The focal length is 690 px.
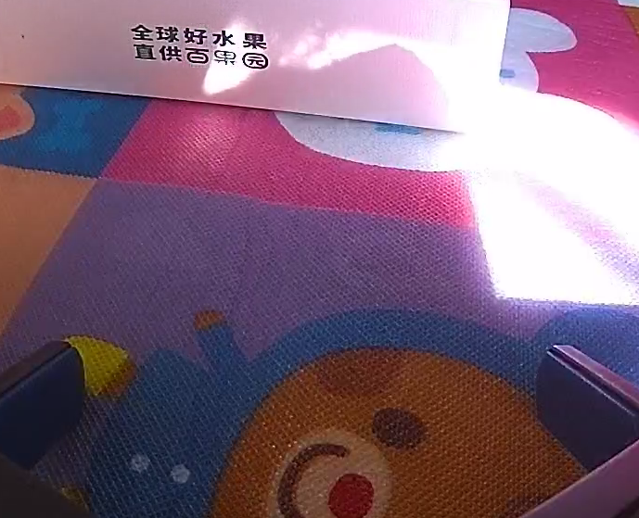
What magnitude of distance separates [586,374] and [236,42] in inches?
6.21

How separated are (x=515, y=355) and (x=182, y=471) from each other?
0.270 feet

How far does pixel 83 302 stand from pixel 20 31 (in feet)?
0.40

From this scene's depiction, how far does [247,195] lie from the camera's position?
0.21 m

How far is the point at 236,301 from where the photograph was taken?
17.6 centimetres

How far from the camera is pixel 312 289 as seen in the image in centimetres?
17.9

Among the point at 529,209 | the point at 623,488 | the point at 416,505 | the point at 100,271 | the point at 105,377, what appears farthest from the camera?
the point at 529,209

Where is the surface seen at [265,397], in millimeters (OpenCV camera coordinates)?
(-12, 31, 155)

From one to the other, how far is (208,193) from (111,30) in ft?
0.24

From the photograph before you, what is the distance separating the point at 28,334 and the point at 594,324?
0.475 feet

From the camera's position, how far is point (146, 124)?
233 mm

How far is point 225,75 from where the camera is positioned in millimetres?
229

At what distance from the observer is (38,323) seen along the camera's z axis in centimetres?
16.8

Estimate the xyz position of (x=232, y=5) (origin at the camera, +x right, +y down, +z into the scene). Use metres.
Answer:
(-0.028, -0.081, 0.210)

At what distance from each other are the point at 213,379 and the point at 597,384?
0.282ft

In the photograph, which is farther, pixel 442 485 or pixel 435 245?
pixel 435 245

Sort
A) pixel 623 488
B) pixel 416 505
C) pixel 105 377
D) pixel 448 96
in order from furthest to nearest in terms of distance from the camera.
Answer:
pixel 448 96 > pixel 105 377 > pixel 416 505 > pixel 623 488

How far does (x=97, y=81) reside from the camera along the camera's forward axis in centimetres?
24.1

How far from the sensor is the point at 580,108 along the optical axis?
0.24 metres

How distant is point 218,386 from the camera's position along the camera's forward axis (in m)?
0.16

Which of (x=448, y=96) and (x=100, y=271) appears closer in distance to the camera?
(x=100, y=271)

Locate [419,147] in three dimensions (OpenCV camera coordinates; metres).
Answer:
(0.033, -0.036, 0.225)

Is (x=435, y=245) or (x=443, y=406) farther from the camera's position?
(x=435, y=245)
